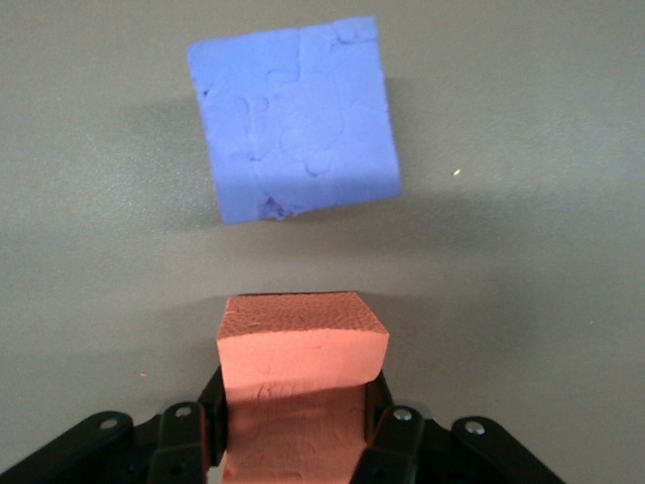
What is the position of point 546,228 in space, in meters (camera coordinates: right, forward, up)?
(0.113, 0.199, 0.009)

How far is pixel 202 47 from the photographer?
0.399 feet

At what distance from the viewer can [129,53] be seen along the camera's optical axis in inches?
6.87

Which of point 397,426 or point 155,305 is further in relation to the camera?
point 155,305

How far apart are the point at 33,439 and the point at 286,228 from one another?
162 millimetres

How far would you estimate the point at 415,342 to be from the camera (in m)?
0.200

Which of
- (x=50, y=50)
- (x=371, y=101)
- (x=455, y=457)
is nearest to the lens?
(x=455, y=457)

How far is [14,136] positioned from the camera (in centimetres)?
17.5

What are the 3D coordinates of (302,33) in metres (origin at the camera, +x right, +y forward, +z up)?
(-0.007, 0.124, 0.068)

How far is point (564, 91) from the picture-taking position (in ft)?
0.628

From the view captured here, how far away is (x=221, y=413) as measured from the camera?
0.429ft

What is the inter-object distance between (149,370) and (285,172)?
0.423 feet

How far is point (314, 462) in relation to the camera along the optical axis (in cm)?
13.9

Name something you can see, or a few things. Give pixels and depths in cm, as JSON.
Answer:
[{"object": "purple-blue block", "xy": [294, 118], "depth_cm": 12.7}, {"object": "orange block", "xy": [302, 348], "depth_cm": 13.2}]

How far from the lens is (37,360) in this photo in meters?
0.187

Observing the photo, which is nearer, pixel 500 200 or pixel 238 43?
pixel 238 43

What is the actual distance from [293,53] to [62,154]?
0.123 m

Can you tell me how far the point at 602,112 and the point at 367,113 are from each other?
14.3cm
